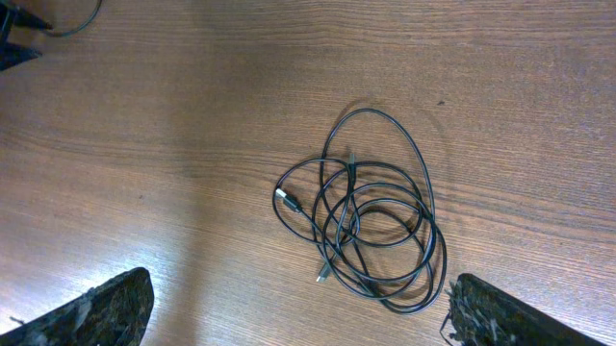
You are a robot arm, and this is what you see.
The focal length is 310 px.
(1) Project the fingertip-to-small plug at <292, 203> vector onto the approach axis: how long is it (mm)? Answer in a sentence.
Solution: It's 221 millimetres.
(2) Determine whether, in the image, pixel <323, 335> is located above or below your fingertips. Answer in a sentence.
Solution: Pixel <323, 335> appears below the fingertips in the image.
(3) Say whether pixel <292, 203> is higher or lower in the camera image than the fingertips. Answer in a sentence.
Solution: Pixel <292, 203> is higher in the camera image.
